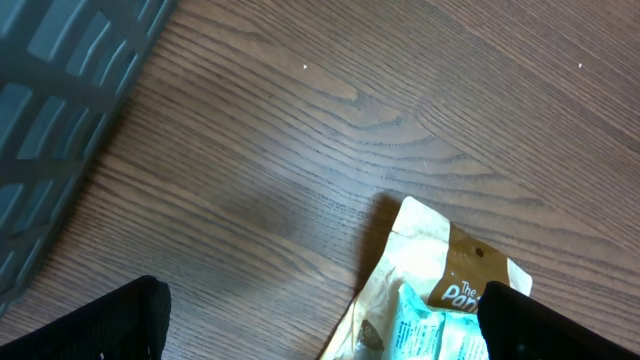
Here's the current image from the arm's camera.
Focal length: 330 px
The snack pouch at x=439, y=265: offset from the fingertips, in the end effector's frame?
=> It's 80 mm to the right, 75 mm down and 100 mm forward in the gripper's frame.
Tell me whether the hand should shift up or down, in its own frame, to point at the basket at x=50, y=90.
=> In the tool frame, the vertical direction toward the basket at x=50, y=90 is up.
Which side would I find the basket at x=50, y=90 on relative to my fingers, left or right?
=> Should be left.
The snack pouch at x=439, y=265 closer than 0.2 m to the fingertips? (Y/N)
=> Y
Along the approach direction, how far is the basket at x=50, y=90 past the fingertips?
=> Approximately 47 mm.
